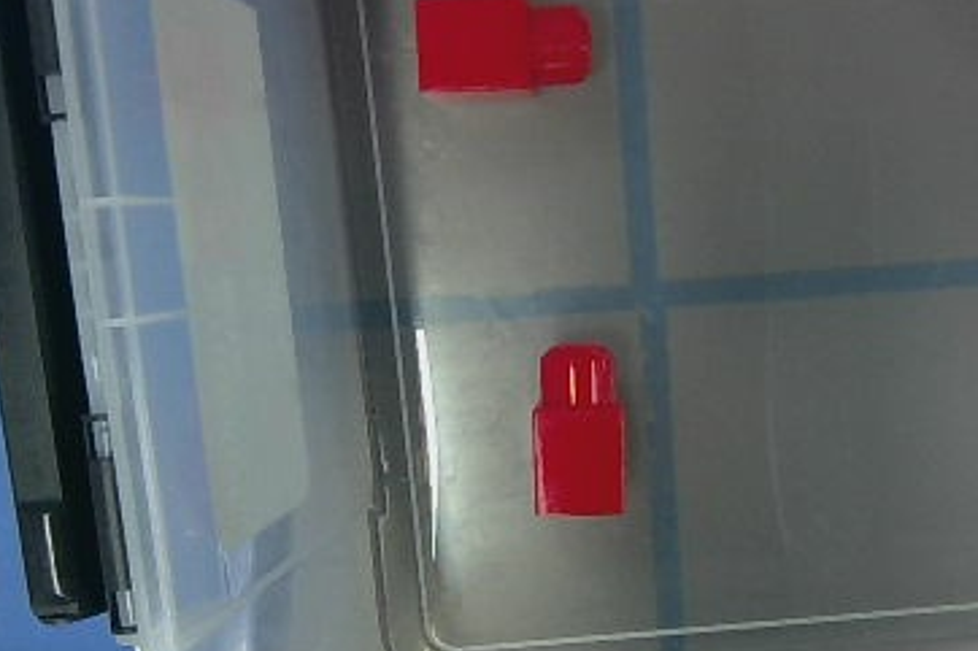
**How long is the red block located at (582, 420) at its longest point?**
approximately 5.8 centimeters

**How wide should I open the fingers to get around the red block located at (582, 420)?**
approximately 3.0 centimeters

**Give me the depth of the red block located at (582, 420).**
approximately 42.3 centimeters

